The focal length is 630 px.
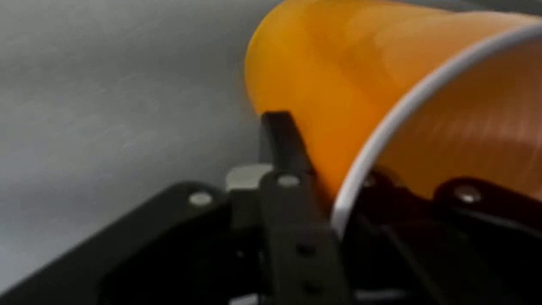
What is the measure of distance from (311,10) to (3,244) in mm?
160

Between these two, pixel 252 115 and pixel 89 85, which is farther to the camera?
pixel 252 115

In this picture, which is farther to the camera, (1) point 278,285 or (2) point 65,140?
(2) point 65,140

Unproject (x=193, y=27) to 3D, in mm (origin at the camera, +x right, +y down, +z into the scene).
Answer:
(-30, -48, 238)

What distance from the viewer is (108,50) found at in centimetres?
23.4

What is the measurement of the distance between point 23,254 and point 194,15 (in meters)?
0.125

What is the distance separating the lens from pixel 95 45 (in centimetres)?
23.2

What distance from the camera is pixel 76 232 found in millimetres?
262

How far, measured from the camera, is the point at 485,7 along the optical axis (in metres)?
0.262

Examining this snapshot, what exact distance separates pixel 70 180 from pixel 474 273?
190 millimetres

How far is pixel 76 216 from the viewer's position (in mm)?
259

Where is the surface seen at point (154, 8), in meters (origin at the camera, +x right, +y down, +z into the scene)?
(-0.044, -0.055, 0.231)

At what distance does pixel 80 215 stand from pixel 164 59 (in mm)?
76

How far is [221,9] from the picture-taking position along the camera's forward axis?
0.238m

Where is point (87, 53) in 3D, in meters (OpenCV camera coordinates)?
(-0.071, -0.038, 0.232)

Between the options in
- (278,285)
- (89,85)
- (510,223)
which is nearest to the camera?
(278,285)

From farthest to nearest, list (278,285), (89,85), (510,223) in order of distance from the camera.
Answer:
1. (89,85)
2. (510,223)
3. (278,285)

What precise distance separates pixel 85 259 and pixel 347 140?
0.058 metres

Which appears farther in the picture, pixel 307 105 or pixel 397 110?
pixel 307 105

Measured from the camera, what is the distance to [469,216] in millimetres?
122

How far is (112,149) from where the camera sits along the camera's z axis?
25.0 cm

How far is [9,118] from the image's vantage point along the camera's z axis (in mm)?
235

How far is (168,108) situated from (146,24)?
36 millimetres
